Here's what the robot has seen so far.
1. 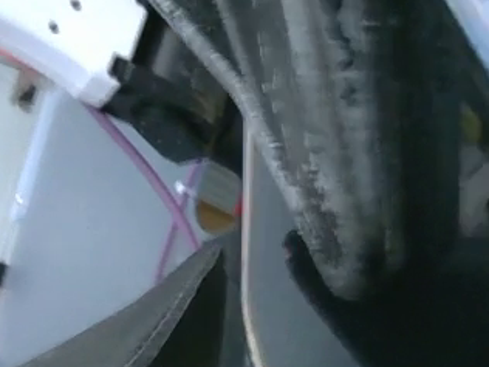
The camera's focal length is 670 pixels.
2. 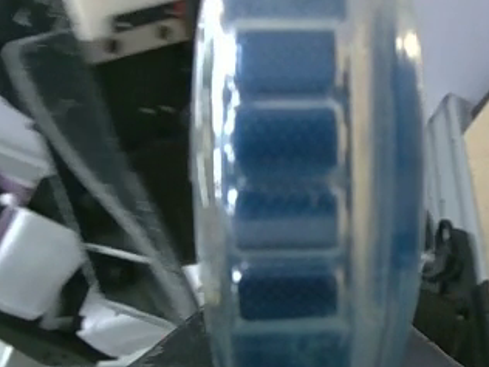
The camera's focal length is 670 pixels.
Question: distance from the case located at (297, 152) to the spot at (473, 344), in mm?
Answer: 469

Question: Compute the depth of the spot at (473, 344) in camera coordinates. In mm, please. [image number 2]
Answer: 477

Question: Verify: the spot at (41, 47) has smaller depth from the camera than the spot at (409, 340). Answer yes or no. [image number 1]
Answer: no

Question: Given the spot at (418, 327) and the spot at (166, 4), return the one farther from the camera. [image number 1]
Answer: spot at (166, 4)

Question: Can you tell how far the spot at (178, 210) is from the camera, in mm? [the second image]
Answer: 270

